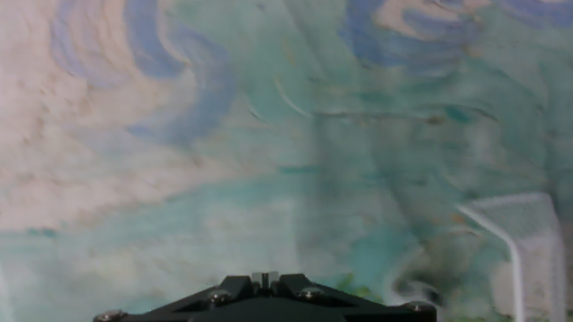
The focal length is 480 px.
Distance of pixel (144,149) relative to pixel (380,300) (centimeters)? 16.8
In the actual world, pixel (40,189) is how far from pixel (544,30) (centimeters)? 30.0
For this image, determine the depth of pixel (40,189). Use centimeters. 27.0
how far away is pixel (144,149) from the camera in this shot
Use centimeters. 27.1
